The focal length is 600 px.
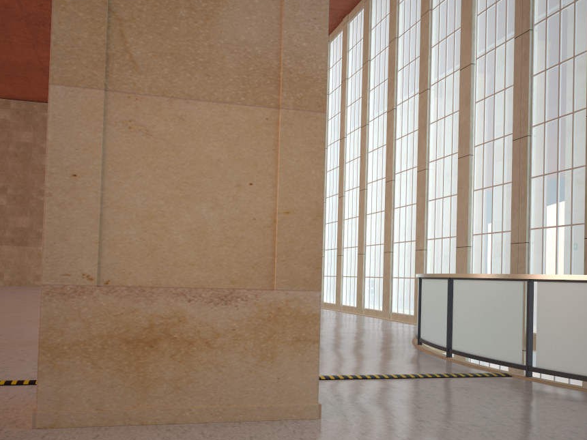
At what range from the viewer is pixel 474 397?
8.36 m

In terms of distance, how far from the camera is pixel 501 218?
21.4 metres

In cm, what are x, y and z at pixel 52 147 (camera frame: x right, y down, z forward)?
(-248, -75, 621)

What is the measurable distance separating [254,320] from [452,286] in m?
7.06

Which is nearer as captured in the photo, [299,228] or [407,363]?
[299,228]

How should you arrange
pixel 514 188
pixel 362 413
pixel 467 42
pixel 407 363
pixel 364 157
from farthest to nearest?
pixel 364 157
pixel 467 42
pixel 514 188
pixel 407 363
pixel 362 413

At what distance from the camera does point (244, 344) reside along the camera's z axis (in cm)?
661

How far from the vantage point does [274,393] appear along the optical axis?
6660 millimetres

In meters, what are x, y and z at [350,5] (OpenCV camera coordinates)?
(3.27, -12.32, 35.80)

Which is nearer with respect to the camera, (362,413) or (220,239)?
(220,239)

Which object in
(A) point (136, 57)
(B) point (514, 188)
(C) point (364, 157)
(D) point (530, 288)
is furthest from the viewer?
(C) point (364, 157)

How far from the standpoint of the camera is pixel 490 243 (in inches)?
863

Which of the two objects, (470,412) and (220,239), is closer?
(220,239)

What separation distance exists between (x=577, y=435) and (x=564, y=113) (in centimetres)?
1455

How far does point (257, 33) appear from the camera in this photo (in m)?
6.98

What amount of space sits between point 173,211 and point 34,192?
54.9 m

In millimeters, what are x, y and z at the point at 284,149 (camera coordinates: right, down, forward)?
(-99, -803, 6933)

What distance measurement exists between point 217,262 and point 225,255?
0.39ft

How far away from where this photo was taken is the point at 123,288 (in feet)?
20.6

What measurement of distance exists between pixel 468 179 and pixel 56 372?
19.7 m

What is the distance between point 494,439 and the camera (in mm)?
6116

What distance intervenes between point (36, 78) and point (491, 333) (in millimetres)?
48335

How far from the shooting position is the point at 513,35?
2153 centimetres
